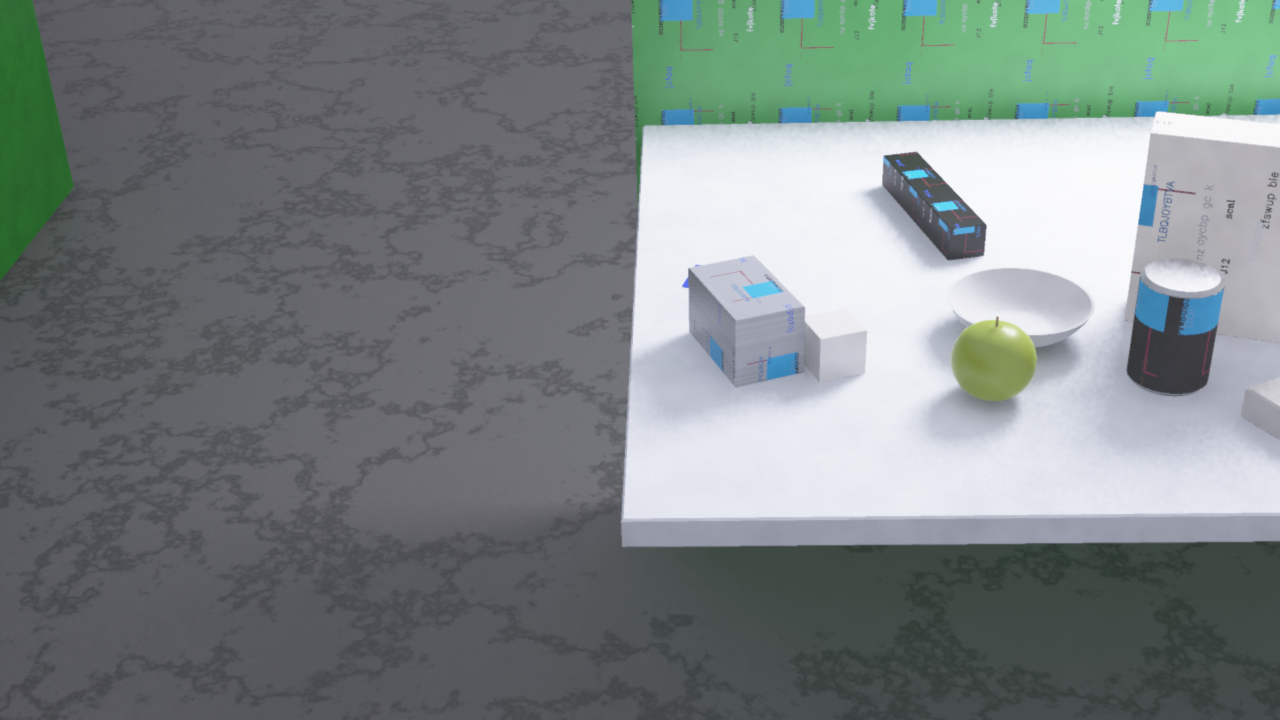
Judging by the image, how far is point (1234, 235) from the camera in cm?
154.5

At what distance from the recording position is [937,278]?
1719mm

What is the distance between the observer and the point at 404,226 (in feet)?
10.77

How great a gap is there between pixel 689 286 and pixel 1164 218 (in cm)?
46.3

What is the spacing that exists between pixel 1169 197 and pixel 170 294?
2049mm

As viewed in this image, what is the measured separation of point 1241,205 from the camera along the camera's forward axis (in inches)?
60.20

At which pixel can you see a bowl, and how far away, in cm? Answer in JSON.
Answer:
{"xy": [1023, 301], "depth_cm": 165.1}

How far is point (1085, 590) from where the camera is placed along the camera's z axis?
7.282 feet

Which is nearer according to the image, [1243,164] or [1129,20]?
[1243,164]

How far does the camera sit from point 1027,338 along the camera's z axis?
4.858 ft

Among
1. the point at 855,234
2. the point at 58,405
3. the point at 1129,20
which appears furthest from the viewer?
the point at 58,405

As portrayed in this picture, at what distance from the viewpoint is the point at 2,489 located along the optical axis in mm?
2505

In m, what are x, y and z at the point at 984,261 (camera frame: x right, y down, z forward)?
(0.372, -0.106, 1.750)

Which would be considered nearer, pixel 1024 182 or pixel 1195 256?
pixel 1195 256

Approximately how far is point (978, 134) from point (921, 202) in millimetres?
294

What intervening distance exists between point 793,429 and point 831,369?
0.312 ft

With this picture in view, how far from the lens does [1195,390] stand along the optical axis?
1.50 m

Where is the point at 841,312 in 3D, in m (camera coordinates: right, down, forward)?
(0.194, -0.046, 1.561)
